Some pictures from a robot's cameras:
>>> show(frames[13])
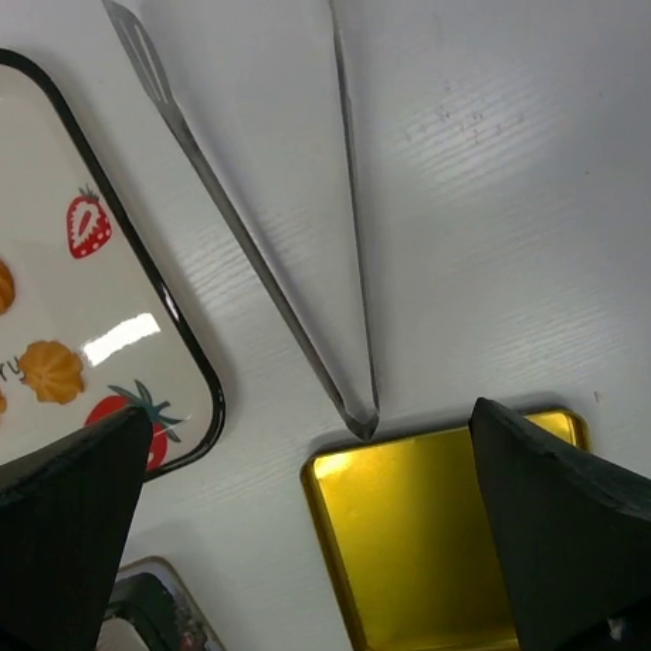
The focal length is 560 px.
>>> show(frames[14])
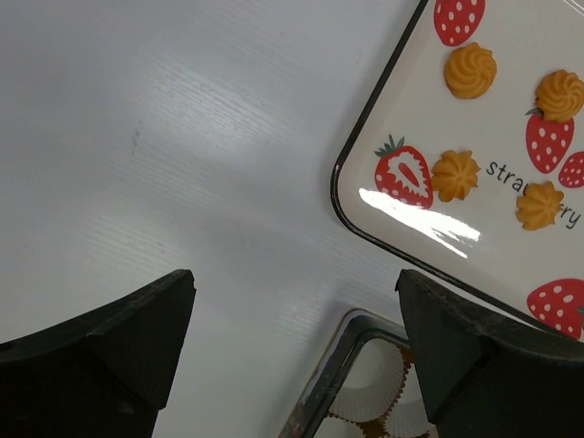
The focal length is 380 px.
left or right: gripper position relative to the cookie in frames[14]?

left

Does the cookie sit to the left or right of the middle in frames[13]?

left

